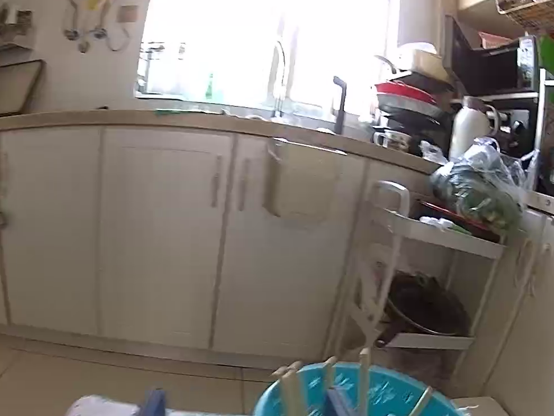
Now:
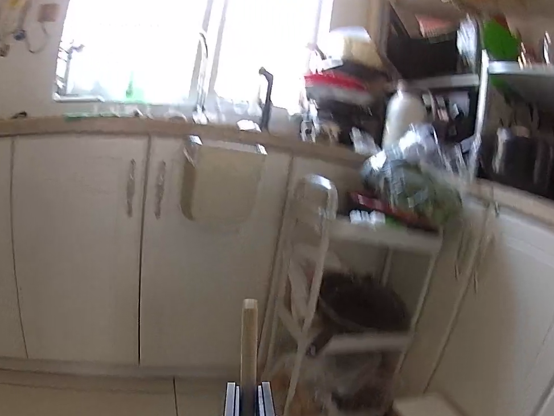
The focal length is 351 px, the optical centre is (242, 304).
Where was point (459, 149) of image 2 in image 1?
[520, 161]
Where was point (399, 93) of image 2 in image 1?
[465, 106]
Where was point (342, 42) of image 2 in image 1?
[411, 55]
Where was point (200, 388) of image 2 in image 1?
[267, 376]
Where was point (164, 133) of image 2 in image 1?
[249, 132]
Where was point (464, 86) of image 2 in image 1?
[524, 101]
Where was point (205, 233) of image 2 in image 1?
[284, 228]
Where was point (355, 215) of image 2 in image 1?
[424, 220]
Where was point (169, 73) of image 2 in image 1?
[247, 78]
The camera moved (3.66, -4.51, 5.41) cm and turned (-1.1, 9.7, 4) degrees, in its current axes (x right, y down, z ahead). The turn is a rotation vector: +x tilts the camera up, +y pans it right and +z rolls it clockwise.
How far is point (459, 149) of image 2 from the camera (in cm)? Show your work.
Match in image 1: (520, 161)
Lens distortion: too large to triangulate
Depth by eye ≈ 68.3 cm
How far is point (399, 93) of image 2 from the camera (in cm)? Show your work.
Match in image 1: (465, 106)
Lens distortion: too large to triangulate
Depth by eye ≈ 89.9 cm
